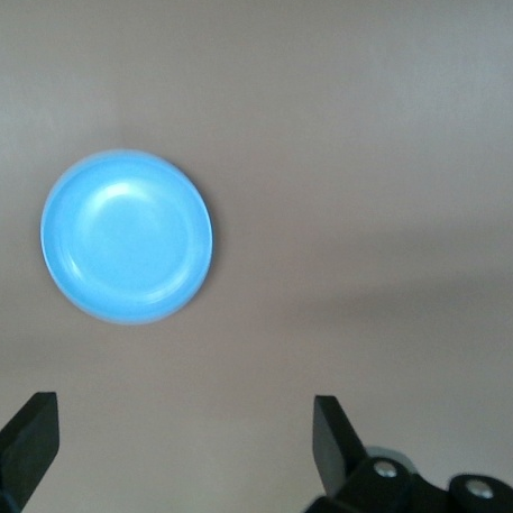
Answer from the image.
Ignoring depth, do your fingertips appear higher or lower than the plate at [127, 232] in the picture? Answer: Lower
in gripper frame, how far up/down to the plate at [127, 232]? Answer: 0.033 meters up
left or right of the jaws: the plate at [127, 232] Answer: Left
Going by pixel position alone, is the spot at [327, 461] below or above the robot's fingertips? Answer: Below
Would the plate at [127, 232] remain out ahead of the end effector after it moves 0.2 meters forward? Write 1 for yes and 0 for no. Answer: 1
